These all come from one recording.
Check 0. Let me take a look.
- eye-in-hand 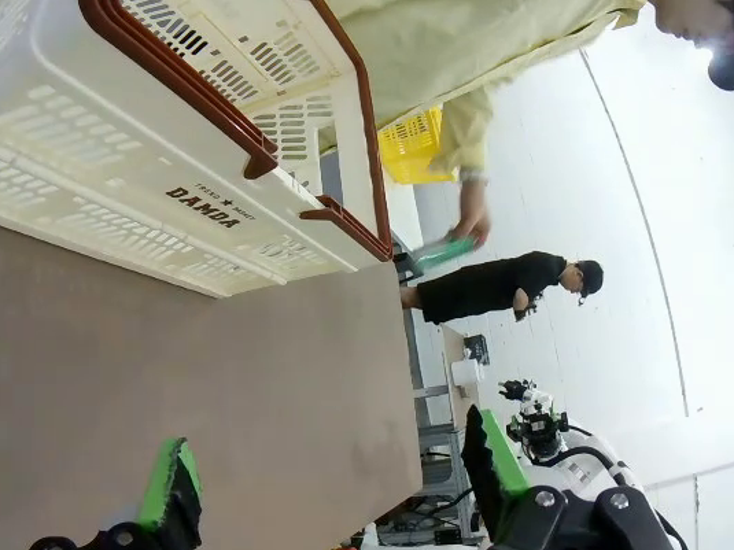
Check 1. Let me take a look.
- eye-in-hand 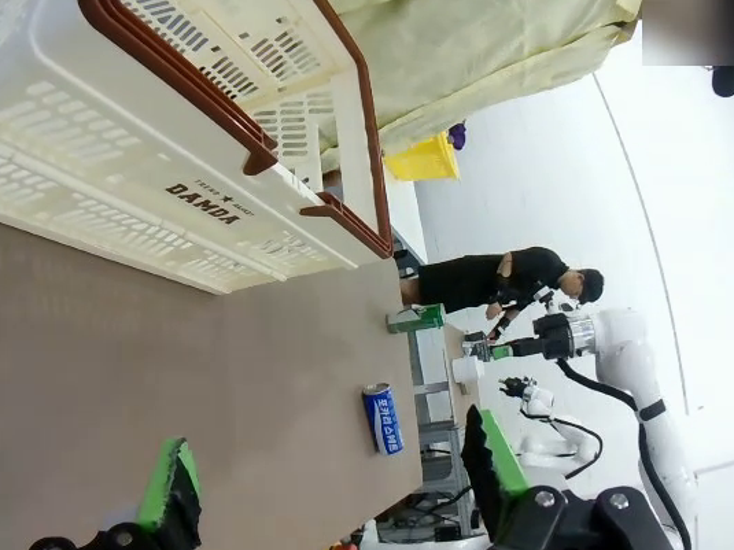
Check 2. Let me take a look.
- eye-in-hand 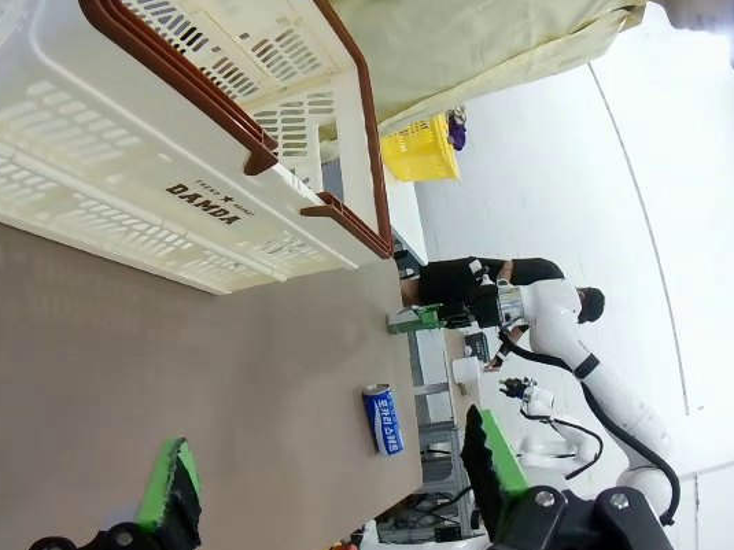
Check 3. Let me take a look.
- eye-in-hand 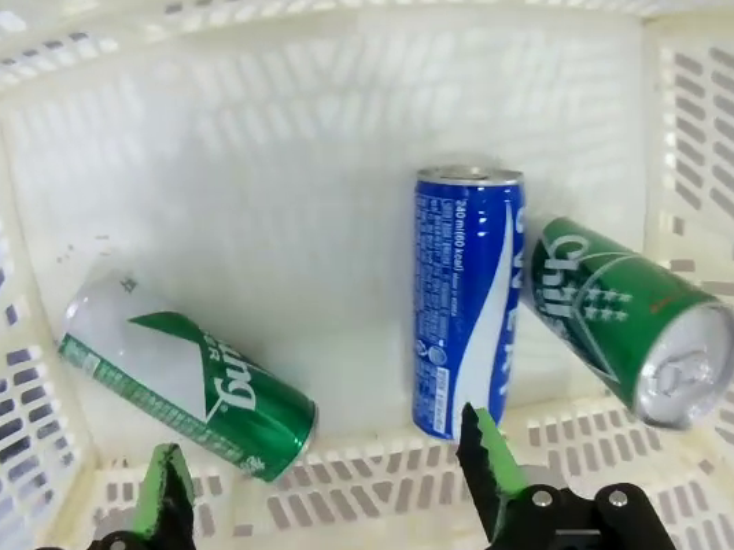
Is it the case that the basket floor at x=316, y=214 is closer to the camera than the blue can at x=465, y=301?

No

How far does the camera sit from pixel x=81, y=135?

0.7 feet

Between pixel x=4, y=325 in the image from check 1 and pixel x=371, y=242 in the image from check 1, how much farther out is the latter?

0.5 feet

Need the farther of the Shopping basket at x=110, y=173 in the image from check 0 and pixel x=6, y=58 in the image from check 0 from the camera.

The Shopping basket at x=110, y=173 in the image from check 0

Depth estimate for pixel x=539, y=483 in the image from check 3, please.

0.3 feet

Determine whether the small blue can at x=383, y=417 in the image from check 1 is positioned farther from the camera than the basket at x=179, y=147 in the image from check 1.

Yes

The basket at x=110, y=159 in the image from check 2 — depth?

0.8 feet

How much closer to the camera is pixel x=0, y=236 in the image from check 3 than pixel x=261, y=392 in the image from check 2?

1.2 feet

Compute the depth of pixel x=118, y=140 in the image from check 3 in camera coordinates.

0.7 feet

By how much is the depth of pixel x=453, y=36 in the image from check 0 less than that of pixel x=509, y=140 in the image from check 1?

13.3 feet

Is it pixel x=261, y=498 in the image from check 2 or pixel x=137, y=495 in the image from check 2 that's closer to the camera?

Pixel x=137, y=495 in the image from check 2

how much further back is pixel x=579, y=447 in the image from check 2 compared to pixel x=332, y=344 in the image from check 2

6.0 feet

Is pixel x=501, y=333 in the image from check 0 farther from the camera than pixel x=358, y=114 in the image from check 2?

Yes

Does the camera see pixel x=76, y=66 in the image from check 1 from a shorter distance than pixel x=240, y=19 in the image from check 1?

Yes

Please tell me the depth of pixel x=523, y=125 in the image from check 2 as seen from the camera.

15.6 feet

